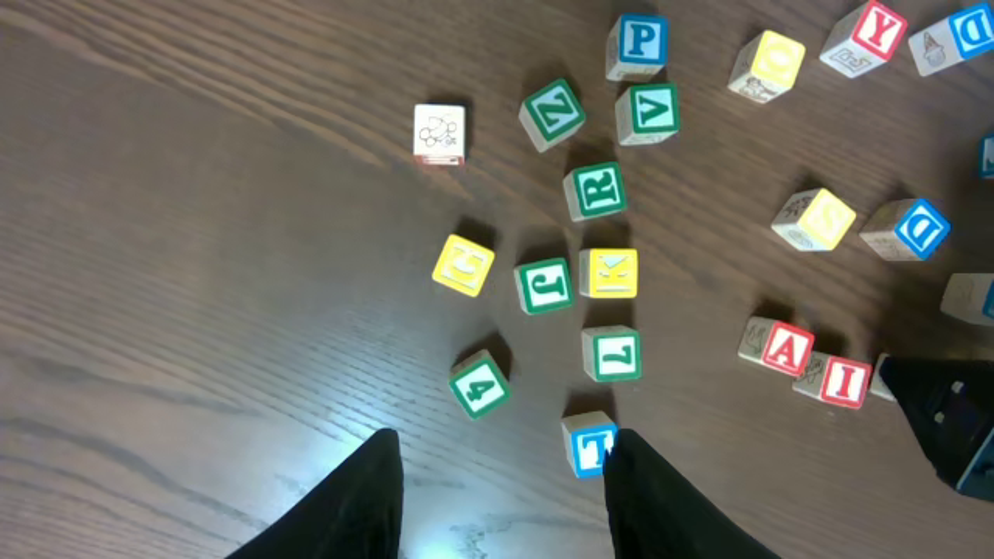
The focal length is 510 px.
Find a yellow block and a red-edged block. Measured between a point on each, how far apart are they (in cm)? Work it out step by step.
Yellow block: at (460, 269), depth: about 30.6 cm
Red-edged block: at (788, 347), depth: about 32.2 cm
Gap across the image: about 21.5 cm
Depth gap = 32.2 - 30.6 = 1.6 cm
Straight-line distance = sqrt(gap across the image^2 + depth gap^2) = sqrt(21.5^2 + 1.6^2) = 21.6 cm
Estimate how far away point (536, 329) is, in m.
0.34
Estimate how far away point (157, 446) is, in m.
0.33
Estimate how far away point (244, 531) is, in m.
0.33
